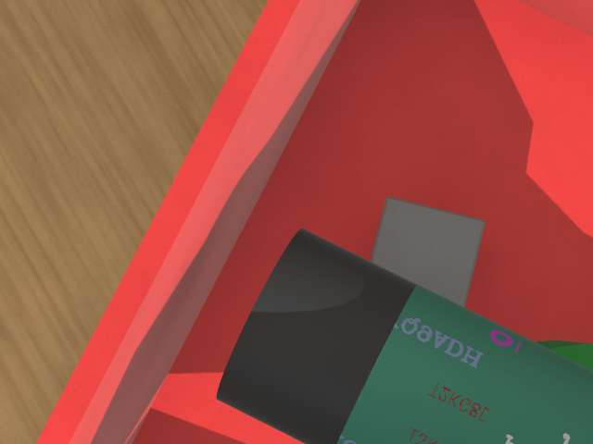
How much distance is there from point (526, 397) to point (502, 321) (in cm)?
12.4

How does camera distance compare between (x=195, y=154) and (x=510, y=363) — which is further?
(x=510, y=363)

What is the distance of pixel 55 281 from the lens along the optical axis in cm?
72.5

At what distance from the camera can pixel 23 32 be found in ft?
2.424

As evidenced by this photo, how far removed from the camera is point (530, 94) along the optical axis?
2.403 ft

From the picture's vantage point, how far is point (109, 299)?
2.374 feet

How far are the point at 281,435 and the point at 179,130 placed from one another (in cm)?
11.7

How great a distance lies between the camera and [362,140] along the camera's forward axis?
0.730 metres

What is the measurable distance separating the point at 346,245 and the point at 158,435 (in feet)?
0.312

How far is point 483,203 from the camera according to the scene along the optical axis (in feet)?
2.382

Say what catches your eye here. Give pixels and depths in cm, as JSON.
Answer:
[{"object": "cube", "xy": [429, 247], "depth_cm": 68.8}]

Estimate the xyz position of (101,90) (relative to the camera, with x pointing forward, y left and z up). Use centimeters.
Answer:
(73.5, 7.1, 4.8)

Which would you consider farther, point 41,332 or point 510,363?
point 41,332

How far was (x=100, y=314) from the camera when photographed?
72.3cm

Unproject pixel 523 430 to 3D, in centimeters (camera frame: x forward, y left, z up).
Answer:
(59.4, -6.7, -6.2)

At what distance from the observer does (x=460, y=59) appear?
734mm

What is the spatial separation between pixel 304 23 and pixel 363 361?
10.2 centimetres
